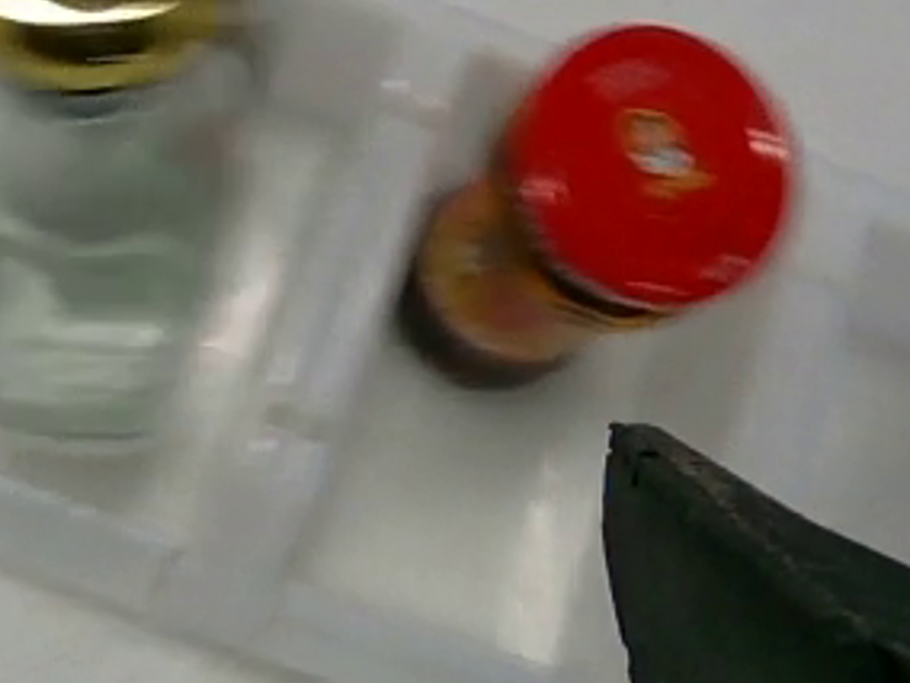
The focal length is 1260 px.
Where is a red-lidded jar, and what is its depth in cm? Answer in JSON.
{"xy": [632, 197], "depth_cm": 26.0}
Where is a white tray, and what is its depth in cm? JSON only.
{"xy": [370, 527], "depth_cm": 38.5}
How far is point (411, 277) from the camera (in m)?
0.380
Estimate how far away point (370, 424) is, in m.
0.393
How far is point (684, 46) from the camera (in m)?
0.270
